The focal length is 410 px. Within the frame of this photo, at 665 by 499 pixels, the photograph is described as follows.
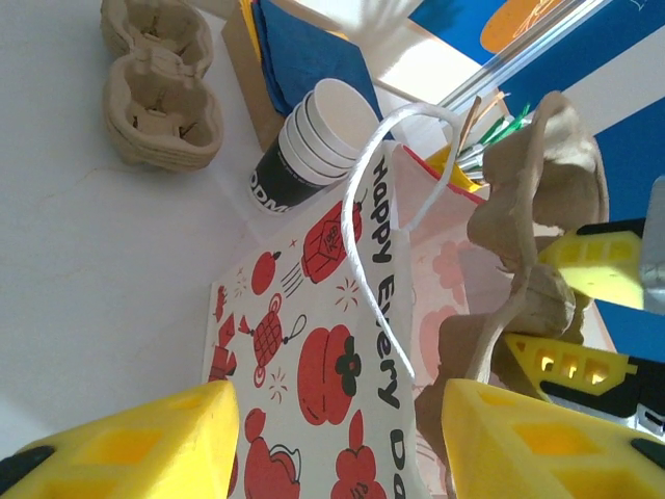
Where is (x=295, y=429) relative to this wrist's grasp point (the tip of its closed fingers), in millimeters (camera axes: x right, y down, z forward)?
(-23, 68, 139)

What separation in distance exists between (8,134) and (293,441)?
1.161 feet

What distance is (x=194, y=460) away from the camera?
69mm

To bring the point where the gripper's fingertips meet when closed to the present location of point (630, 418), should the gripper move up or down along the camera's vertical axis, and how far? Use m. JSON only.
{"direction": "down", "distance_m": 0.031}

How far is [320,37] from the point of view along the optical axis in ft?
2.006

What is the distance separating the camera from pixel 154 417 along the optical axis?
0.241 ft

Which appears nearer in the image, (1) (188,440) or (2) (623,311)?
(1) (188,440)

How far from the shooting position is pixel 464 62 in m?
0.859

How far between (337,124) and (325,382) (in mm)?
251

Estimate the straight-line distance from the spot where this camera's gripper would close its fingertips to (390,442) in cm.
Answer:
9.3

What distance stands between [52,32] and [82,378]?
35.2 cm

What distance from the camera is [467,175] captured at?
0.626 metres

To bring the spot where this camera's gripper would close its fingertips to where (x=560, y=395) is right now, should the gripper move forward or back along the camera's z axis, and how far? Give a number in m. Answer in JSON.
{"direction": "forward", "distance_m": 0.085}

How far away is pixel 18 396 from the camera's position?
0.285 m

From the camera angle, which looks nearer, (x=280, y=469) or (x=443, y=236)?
(x=280, y=469)

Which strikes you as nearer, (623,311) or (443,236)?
(443,236)

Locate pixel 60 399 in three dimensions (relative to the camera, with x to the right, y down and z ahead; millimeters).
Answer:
(-202, 112, 300)

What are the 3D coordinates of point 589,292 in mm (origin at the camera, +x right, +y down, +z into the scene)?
(139, 24, 219)

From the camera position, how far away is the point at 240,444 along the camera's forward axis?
10.88 inches

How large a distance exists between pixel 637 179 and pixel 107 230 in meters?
0.797

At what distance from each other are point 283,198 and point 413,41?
0.496 m

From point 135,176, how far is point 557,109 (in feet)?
1.228

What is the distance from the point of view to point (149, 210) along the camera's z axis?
1.328 ft

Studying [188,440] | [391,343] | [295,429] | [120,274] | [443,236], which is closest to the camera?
[188,440]

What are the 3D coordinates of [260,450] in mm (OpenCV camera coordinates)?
(-46, 127, 257)

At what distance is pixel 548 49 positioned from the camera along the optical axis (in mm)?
812

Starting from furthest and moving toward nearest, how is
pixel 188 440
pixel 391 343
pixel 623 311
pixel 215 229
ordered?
pixel 623 311
pixel 215 229
pixel 391 343
pixel 188 440
